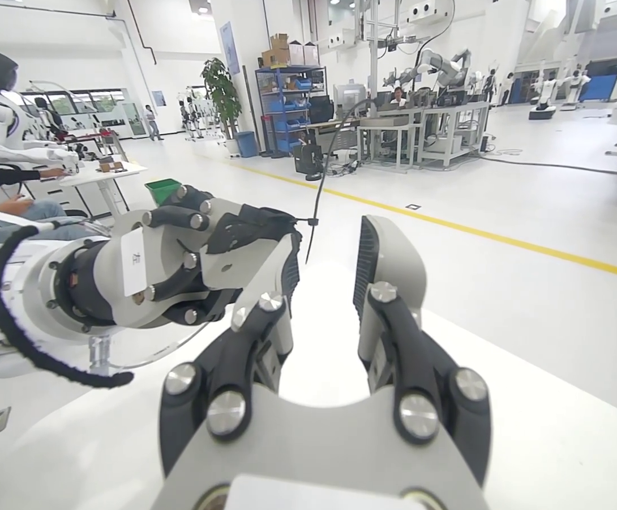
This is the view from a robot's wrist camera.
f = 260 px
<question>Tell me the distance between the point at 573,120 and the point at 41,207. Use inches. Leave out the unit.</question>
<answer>317.6</answer>
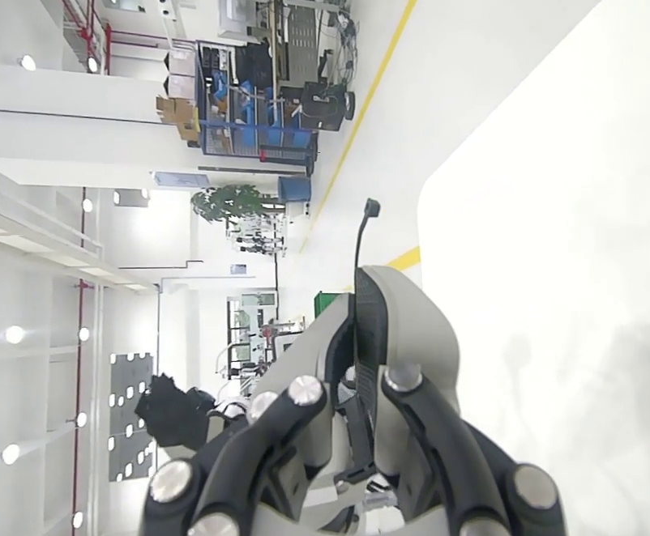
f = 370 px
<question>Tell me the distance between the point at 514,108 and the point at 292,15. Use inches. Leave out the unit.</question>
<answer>160.8</answer>
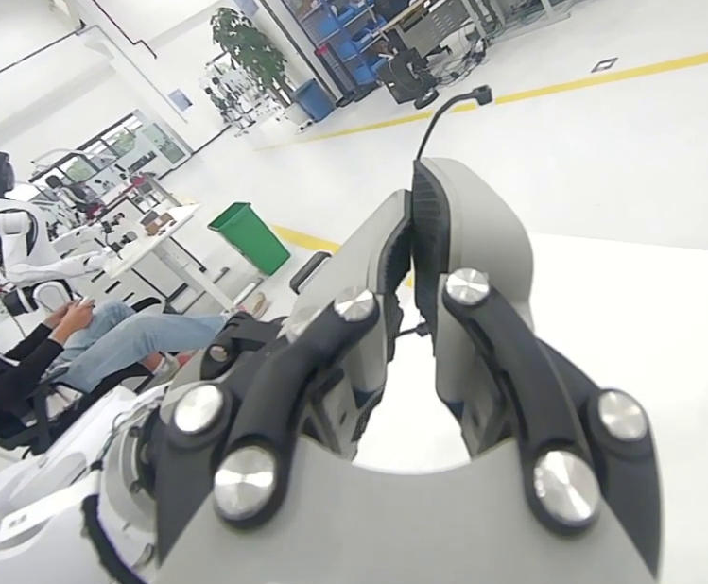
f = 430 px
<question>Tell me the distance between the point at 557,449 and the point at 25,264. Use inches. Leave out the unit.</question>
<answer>120.3</answer>
